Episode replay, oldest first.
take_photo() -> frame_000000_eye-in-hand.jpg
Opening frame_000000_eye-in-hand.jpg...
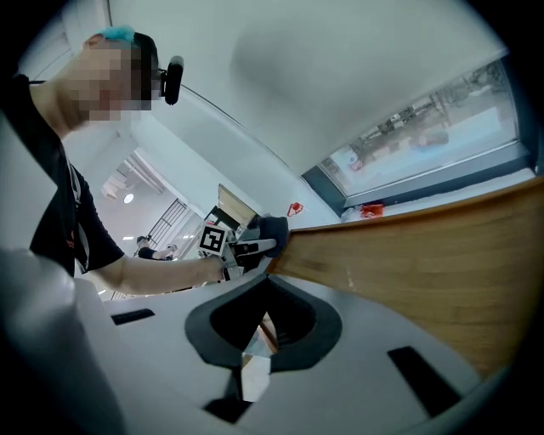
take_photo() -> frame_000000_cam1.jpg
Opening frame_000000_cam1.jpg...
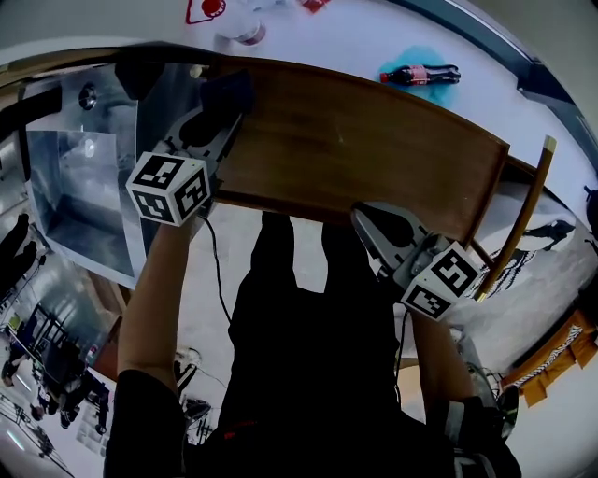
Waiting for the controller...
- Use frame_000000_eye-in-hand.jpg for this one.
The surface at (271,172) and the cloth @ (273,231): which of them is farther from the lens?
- the surface at (271,172)
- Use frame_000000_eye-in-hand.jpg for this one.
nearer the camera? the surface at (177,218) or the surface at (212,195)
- the surface at (212,195)
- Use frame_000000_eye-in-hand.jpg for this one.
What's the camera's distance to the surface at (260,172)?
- 52.8cm
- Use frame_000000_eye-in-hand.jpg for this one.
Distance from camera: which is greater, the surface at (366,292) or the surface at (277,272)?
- the surface at (277,272)
